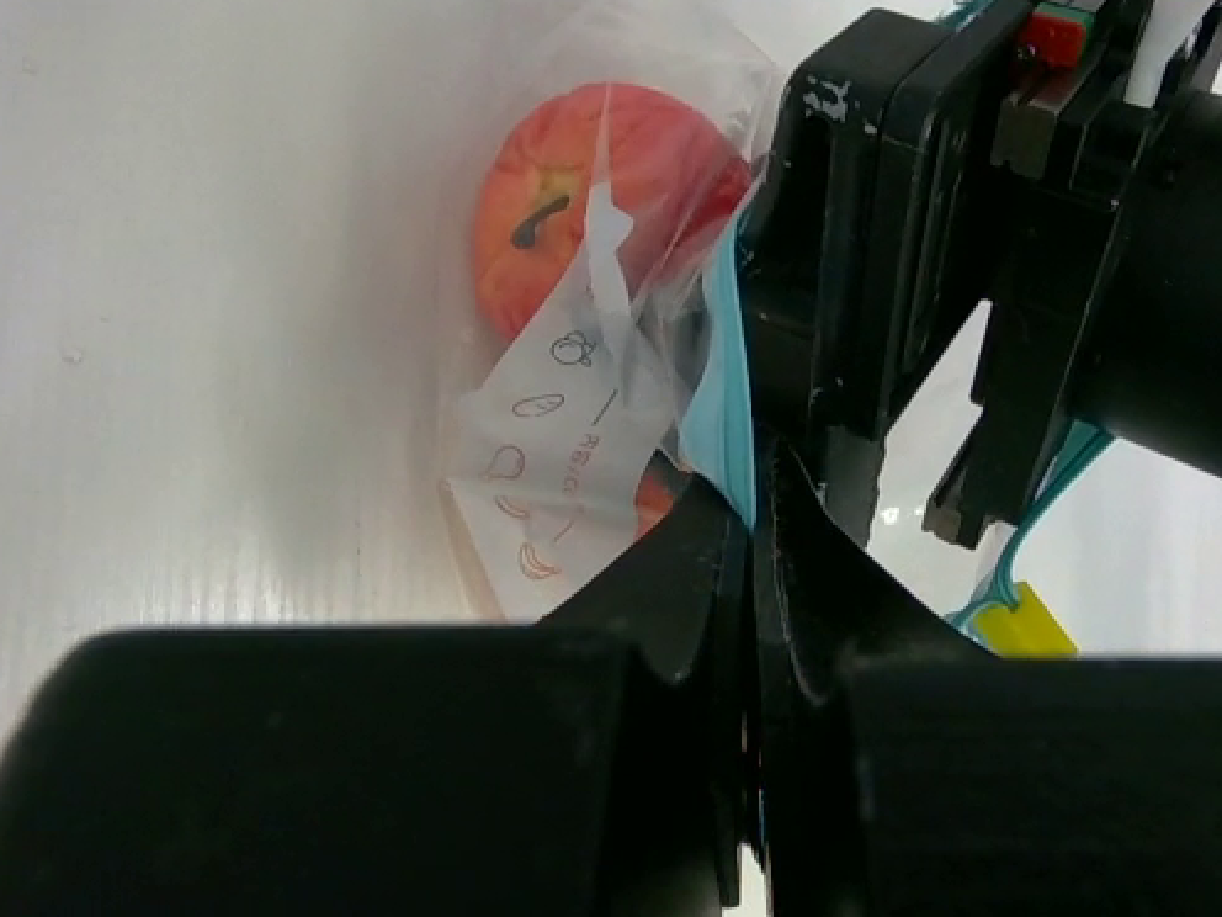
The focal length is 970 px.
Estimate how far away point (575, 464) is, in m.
0.188
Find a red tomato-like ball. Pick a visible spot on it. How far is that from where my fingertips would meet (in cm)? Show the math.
Where the fingertips would meet: at (750, 463), depth ≈ 14.9 cm
Red tomato-like ball: at (678, 178), depth ≈ 19.7 cm
Forward = object depth − fingertip depth = 19.7 − 14.9 = 4.8 cm
Right of the fingertips ≈ -1.4 cm
Down from the fingertips ≈ -5.2 cm
Straight-line distance = √(forward² + right² + down²) = √(4.8² + (-1.4)² + (-5.2)²) = 7.2 cm
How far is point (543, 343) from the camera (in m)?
0.186
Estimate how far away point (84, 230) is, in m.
0.171
